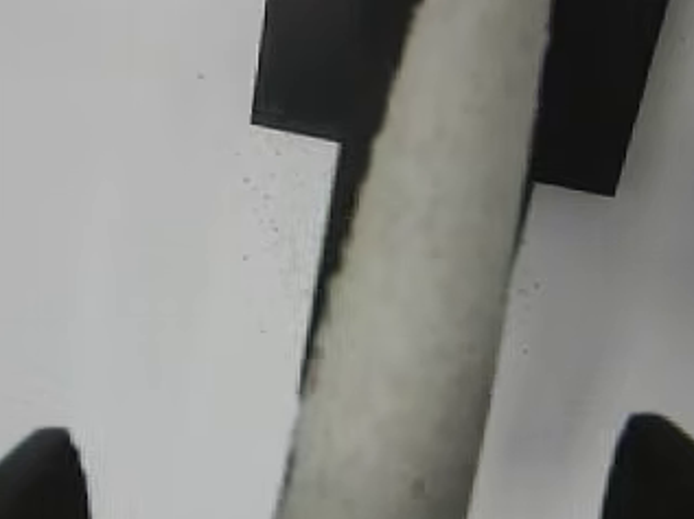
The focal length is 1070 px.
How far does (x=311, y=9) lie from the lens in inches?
8.69

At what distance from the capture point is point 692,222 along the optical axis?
232 millimetres

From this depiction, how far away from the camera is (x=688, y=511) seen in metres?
0.096

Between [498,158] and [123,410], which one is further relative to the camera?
[123,410]

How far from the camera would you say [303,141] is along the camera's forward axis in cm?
23.6

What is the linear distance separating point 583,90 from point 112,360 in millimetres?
126

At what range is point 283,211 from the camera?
24.1 cm

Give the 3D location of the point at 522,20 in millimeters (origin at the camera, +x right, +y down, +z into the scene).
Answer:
(15, -20, 93)

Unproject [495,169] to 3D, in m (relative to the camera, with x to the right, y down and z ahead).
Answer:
(0.013, -0.008, 0.092)

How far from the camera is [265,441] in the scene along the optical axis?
262 millimetres

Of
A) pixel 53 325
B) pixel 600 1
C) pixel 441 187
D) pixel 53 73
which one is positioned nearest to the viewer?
pixel 441 187

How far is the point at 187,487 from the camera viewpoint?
26.9 centimetres

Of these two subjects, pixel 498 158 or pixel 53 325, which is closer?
pixel 498 158

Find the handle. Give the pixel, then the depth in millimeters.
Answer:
(421, 303), 91 millimeters

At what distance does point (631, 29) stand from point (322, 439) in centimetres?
14.5

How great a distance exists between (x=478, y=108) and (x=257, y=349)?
17.0cm

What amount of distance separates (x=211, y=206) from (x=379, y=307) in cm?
15.5

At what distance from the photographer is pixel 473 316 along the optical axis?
93mm
